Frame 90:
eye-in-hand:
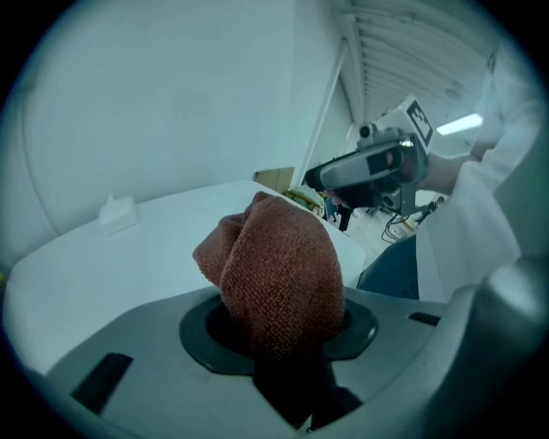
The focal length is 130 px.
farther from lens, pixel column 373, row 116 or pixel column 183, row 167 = pixel column 373, row 116
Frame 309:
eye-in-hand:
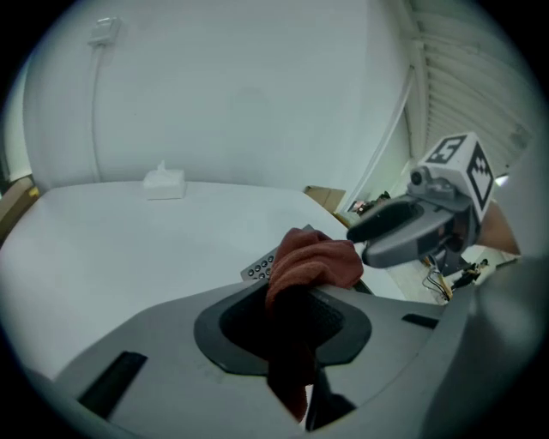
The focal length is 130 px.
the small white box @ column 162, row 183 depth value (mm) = 251
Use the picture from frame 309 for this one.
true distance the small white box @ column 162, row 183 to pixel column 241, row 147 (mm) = 332
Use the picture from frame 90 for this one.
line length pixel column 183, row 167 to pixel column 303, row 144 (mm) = 1162
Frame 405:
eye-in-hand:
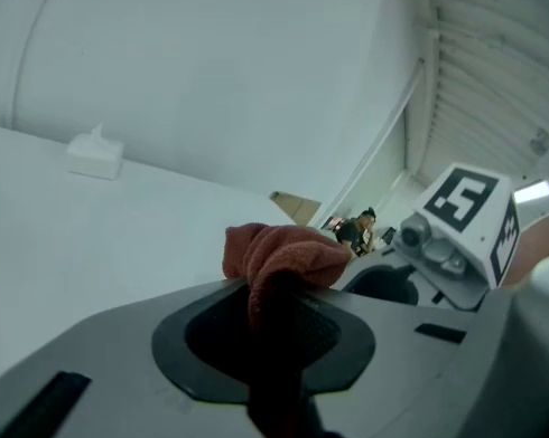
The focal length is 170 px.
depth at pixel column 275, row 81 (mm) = 475
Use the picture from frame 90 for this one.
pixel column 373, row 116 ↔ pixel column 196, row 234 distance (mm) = 4829
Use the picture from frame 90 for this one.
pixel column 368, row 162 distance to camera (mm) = 108
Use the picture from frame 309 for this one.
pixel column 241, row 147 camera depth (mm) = 479
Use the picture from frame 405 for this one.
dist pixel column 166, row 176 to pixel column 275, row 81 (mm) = 481
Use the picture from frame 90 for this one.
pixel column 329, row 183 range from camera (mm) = 122
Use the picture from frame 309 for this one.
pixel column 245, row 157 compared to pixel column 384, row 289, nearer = pixel column 384, row 289
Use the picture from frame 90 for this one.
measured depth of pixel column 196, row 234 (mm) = 294
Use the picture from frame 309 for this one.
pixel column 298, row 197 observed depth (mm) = 549
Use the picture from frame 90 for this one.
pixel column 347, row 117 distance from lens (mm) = 2568
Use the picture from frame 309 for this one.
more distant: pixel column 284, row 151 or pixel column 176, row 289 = pixel column 284, row 151
